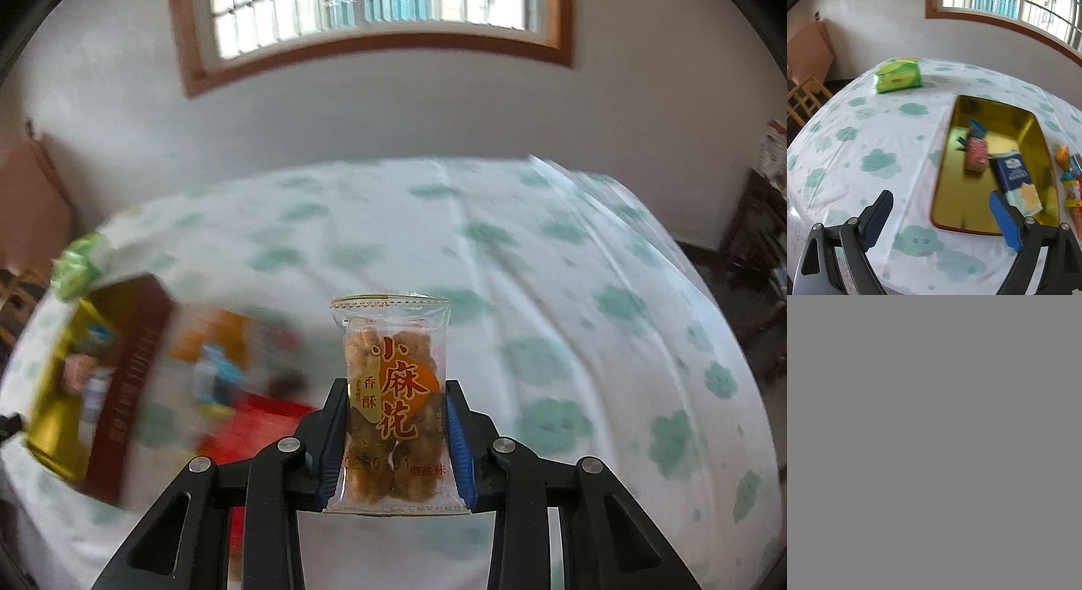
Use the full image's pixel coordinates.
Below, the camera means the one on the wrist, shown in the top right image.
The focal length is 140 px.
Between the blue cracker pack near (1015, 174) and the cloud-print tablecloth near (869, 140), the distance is 10.6 inches.
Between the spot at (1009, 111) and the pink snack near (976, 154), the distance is 5.5 inches.
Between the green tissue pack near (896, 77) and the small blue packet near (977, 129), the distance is 10.3 inches.
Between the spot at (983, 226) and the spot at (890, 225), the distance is 5.0 inches.
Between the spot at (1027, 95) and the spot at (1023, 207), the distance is 15.9 inches.
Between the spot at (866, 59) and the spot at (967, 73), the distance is 59.3 inches.
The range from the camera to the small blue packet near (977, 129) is 9.4 inches.
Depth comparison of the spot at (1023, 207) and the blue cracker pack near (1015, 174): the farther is the blue cracker pack near (1015, 174).
